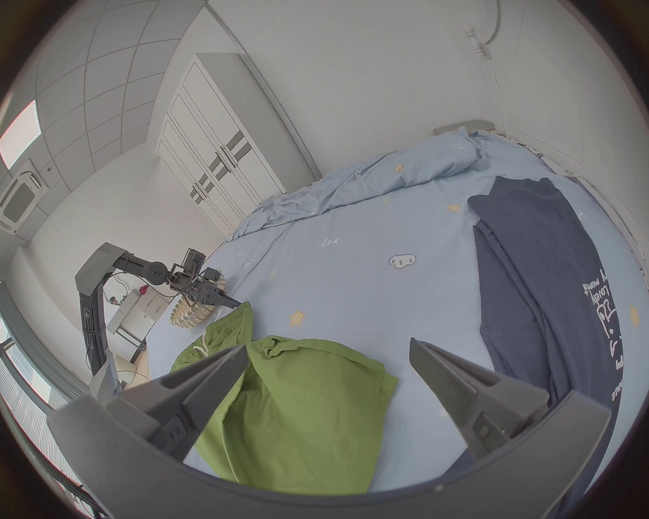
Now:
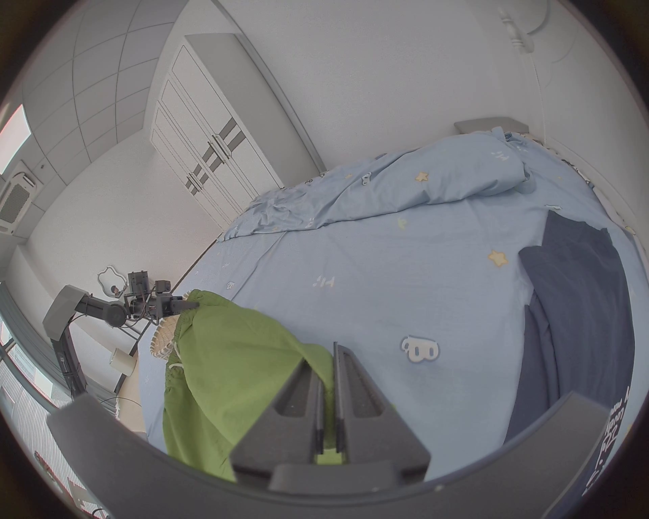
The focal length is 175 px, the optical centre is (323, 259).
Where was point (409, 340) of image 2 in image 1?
[395, 258]
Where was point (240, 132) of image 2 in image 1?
[247, 143]
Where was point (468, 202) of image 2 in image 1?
[434, 181]
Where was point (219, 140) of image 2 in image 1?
[226, 150]
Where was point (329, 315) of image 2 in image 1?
[336, 258]
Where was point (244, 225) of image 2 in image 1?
[254, 222]
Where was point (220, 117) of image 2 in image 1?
[228, 129]
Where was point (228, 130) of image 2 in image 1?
[235, 142]
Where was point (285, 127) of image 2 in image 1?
[286, 140]
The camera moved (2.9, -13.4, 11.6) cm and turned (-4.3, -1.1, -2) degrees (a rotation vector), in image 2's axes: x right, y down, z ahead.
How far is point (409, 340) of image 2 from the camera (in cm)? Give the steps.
Same point in image 1: (395, 258)
Lens distortion: too large to triangulate
Estimated depth ≈ 21.3 cm
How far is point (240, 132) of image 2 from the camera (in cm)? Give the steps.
Same point in image 1: (247, 143)
Lens distortion: too large to triangulate
Estimated depth ≈ 99.3 cm
